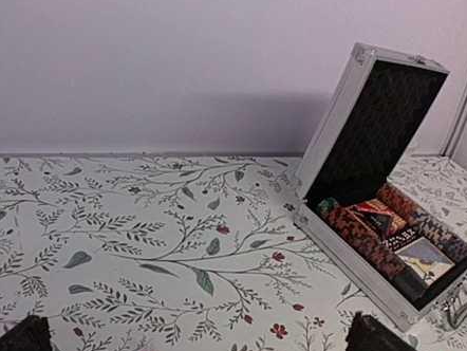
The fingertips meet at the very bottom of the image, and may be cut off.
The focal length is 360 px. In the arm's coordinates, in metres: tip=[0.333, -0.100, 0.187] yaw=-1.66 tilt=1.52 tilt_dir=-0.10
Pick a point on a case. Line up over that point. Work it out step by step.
Case: pixel (386, 93)
Where the gripper would land: below the picture
Error right in the picture ~ 0.219 m
Error up in the picture ~ 0.313 m
Picture right, in the arm's axes = (cos(yaw), sin(yaw)) = (cos(-1.66), sin(-1.66)) = (-0.089, -0.996)
Picture up, in the arm's axes = (-sin(yaw), cos(yaw)) = (0.996, -0.089)
Move = error right * picture right + error up * picture up = 0.219 * (-0.089, -0.996) + 0.313 * (0.996, -0.089) = (0.292, -0.246) m
Target = tip + move = (0.333, -0.100) + (0.292, -0.246) = (0.625, -0.346) m
Distance to move = sqrt(0.292**2 + (-0.246)**2) = 0.382 m
Lined up before moving (within 0.02 m)? 0.382 >= 0.02, so no
